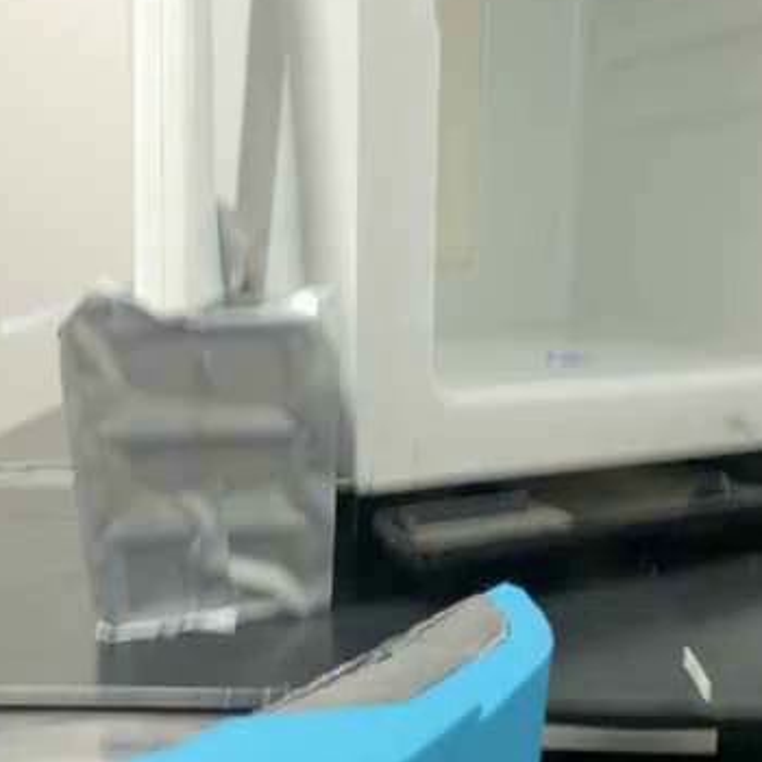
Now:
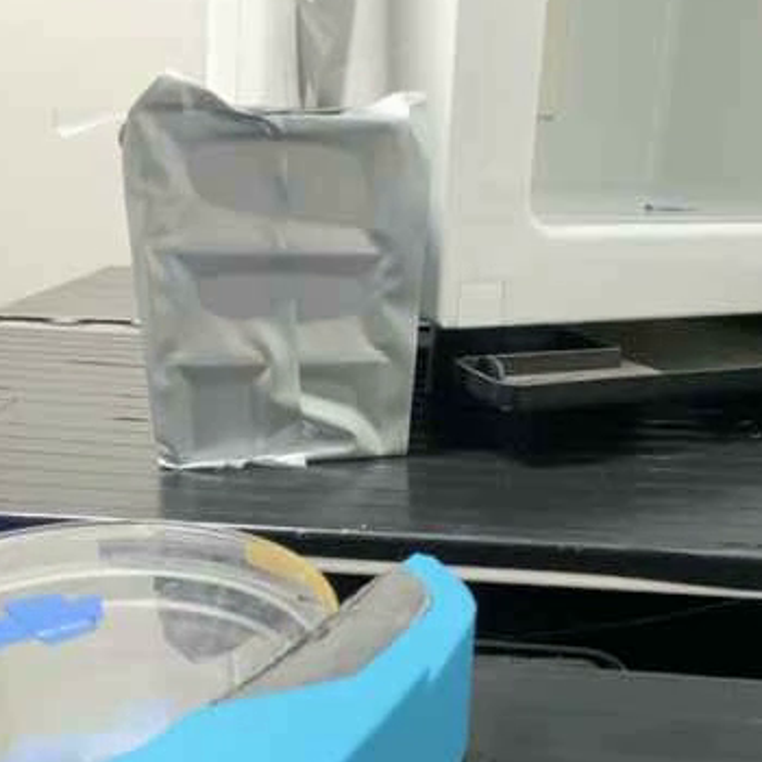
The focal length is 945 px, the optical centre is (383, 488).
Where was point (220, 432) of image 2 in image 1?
[155, 592]
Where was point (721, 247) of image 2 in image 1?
[611, 400]
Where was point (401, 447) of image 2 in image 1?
[325, 600]
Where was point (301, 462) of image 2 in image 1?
[231, 620]
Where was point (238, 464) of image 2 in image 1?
[172, 625]
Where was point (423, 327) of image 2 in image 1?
[341, 485]
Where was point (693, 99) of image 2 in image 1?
[595, 244]
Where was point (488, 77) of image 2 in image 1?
[389, 271]
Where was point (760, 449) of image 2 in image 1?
[655, 587]
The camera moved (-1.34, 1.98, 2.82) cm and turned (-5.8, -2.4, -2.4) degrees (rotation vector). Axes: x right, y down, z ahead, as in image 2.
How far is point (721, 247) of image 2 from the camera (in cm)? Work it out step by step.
Match in image 1: (611, 400)
Lens distortion: small
With the camera's turn undone = (611, 400) rotated by (5.8, 2.4, 2.4) degrees = (663, 312)
Disparity in y = 312 − 247 = 65 px
Pixels from centre = 312 − 488 = -176 px
Depth = (focal length × move down − pixels from centre × move ahead) ÷ disparity = (945 × 1.98 − (-176) × 2.82) ÷ 65 = (1871.1 − (-496.32)) ÷ 65 = 2367.42 ÷ 65 = 36.4 cm
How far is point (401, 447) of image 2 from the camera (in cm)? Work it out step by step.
Match in image 1: (325, 600)
Lens distortion: small
With the camera's turn undone = (325, 600) rotated by (5.8, 2.4, 2.4) degrees = (362, 502)
Disparity in y = 502 − 447 = 55 px
Pixels from centre = 502 − 488 = 14 px
Depth = (focal length × move down − pixels from centre × move ahead) ÷ disparity = (945 × 1.98 − 14 × 2.82) ÷ 55 = (1871.1 − 39.48) ÷ 55 = 1831.62 ÷ 55 = 33.3 cm
